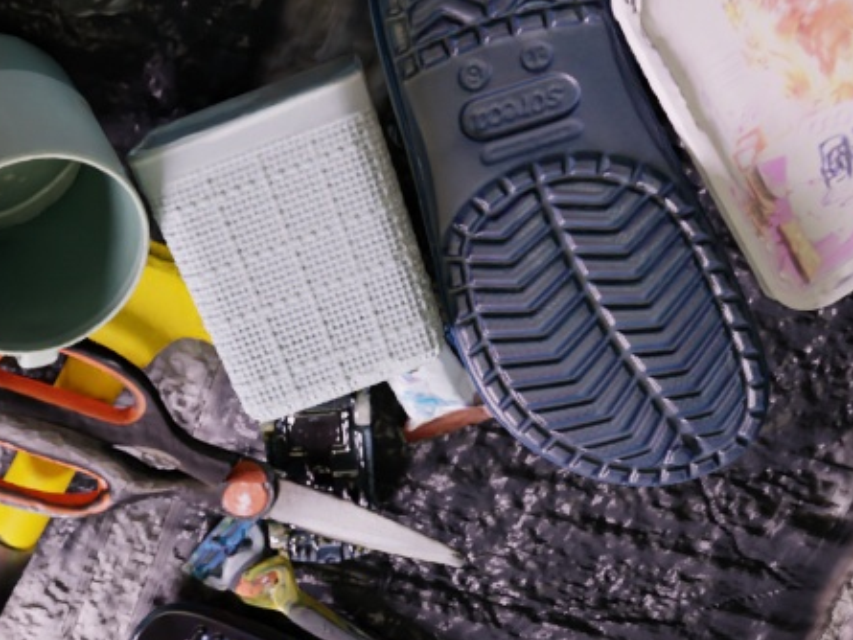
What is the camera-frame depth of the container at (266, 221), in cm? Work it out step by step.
Edges: (238, 97), (350, 395)
Actual size across the view ≈ 12.0 cm
Size in the image = √((350 - 238)² + (395 - 97)²) = 318 px
Focal length ≈ 1760 px
Depth = focal length × actual size / size in the image = 1760 × 12.0 / 318 = 66.4 cm
